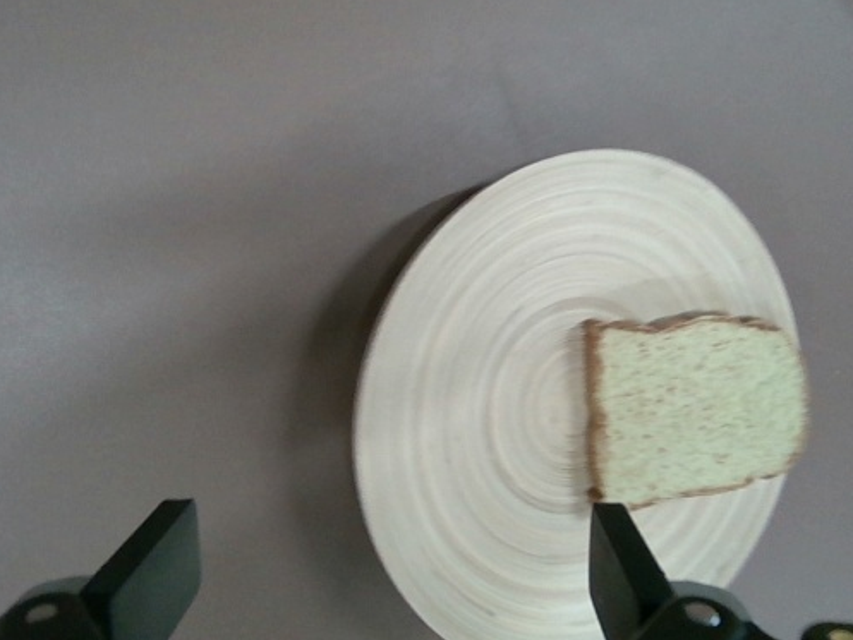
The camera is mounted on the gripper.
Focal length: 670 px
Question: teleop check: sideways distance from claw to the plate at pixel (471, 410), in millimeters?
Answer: right 29 mm

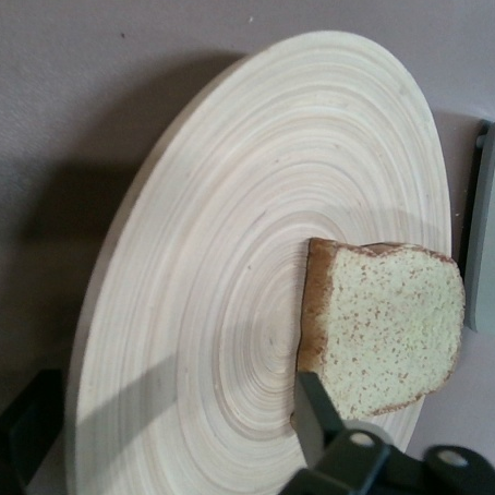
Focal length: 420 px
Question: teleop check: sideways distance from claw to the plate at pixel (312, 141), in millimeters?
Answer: right 63 mm

